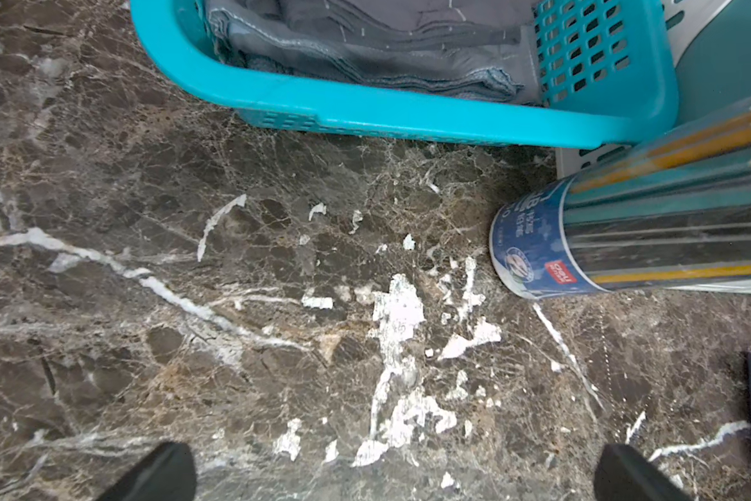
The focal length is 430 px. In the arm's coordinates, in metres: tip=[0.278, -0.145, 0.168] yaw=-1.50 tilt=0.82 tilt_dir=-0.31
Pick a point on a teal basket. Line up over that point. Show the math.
Teal basket: pixel (606, 60)
Spot straight below the gripper: (288, 399)
Gap right in the image: about 0.157 m
Gap up in the image: about 0.176 m
Image right, in the arm's axes = (cos(yaw), sin(yaw)) = (cos(-1.50), sin(-1.50)) = (0.071, -0.997)
Image up, in the arm's axes = (-sin(yaw), cos(yaw)) = (0.997, 0.071)
Move = gap right * image right + gap up * image up = 0.157 * (0.071, -0.997) + 0.176 * (0.997, 0.071) = (0.187, -0.144) m
New position = tip + move = (0.278, -0.145) + (0.187, -0.144) = (0.465, -0.289) m
Length of the move = sqrt(0.187^2 + (-0.144)^2) = 0.236 m
Lined up already (within 0.02 m)? 0.236 >= 0.02, so no
